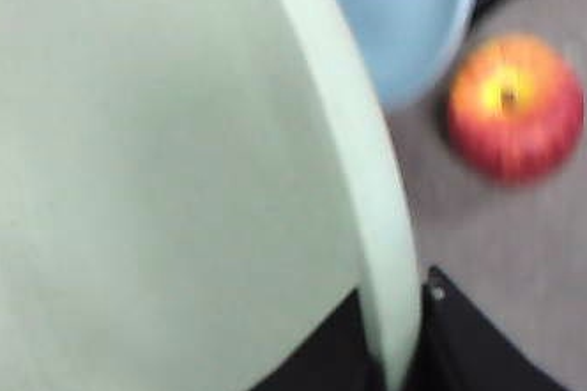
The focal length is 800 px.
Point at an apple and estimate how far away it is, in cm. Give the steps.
Pixel: (517, 103)
Opposite edges: (466, 60), (565, 159)
Apparent size = sqrt((565 - 466)^2 + (159 - 60)^2) = 140 px
True size ≈ 6.8 cm
Depth = focal length * true size / apparent size = 800 * 6.8 / 140 = 38.9 cm
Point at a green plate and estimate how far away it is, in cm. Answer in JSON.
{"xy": [147, 153], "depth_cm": 17.0}
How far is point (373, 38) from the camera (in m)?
0.418
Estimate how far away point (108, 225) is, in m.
0.187
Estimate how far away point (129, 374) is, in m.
0.195
